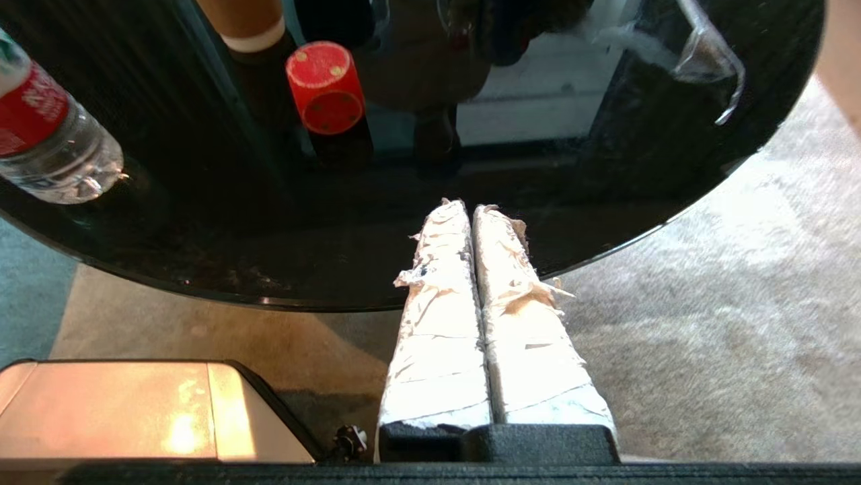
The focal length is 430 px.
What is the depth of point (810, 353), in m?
0.681
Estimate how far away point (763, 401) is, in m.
0.652
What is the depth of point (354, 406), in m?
0.660
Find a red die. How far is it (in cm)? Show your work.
Pixel: (324, 88)
Opposite edges: (293, 98), (359, 78)
Size in the image = sqrt((359 - 293)^2 + (98 - 78)^2) = 69 px
Physical size: about 4.7 cm
Depth = focal length * physical size / size in the image = 430 * 4.7 / 69 = 29.3 cm
